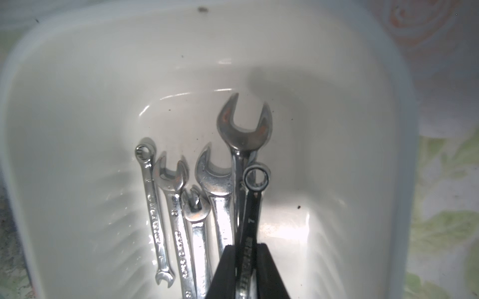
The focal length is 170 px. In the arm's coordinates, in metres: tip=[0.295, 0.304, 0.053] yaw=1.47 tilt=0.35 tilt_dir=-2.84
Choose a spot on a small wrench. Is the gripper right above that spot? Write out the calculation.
Small wrench: pixel (247, 248)
Where the gripper would land: (242, 250)
Offset right in the image ≈ 0.003 m
Offset up in the image ≈ 0.004 m
Image right, in the arm's axes = (cos(yaw), sin(yaw)) = (cos(1.47), sin(1.47)) = (0.101, 0.995)
Image up, in the arm's axes = (-sin(yaw), cos(yaw)) = (-0.995, 0.101)
Move = offset right * image right + offset up * image up = 0.003 * (0.101, 0.995) + 0.004 * (-0.995, 0.101) = (-0.004, 0.003) m
New position = tip + move = (0.295, 0.304) + (-0.004, 0.003) = (0.291, 0.307) m
Length of the move = sqrt((-0.004)^2 + 0.003^2) = 0.005 m
Lined up (within 0.02 m)? 0.005 < 0.02, so yes
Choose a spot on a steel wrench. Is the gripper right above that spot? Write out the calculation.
Steel wrench: pixel (243, 153)
Where the gripper would land: (242, 250)
Offset right in the image ≈ -0.003 m
Offset up in the image ≈ 0.048 m
Image right, in the arm's axes = (cos(yaw), sin(yaw)) = (cos(1.47), sin(1.47)) = (0.101, 0.995)
Image up, in the arm's axes = (-sin(yaw), cos(yaw)) = (-0.995, 0.101)
Move = offset right * image right + offset up * image up = -0.003 * (0.101, 0.995) + 0.048 * (-0.995, 0.101) = (-0.048, 0.002) m
New position = tip + move = (0.295, 0.304) + (-0.048, 0.002) = (0.247, 0.306) m
Length of the move = sqrt((-0.048)^2 + 0.002^2) = 0.048 m
Lined up (within 0.02 m)? 0.048 >= 0.02, so no
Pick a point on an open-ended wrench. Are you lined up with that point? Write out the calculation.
Open-ended wrench: pixel (197, 208)
Where the gripper would land: (242, 250)
Offset right in the image ≈ -0.042 m
Offset up in the image ≈ 0.005 m
Image right, in the arm's axes = (cos(yaw), sin(yaw)) = (cos(1.47), sin(1.47)) = (0.101, 0.995)
Image up, in the arm's axes = (-sin(yaw), cos(yaw)) = (-0.995, 0.101)
Move = offset right * image right + offset up * image up = -0.042 * (0.101, 0.995) + 0.005 * (-0.995, 0.101) = (-0.009, -0.041) m
New position = tip + move = (0.295, 0.304) + (-0.009, -0.041) = (0.286, 0.263) m
Length of the move = sqrt((-0.009)^2 + (-0.041)^2) = 0.042 m
Lined up (within 0.02 m)? 0.042 >= 0.02, so no
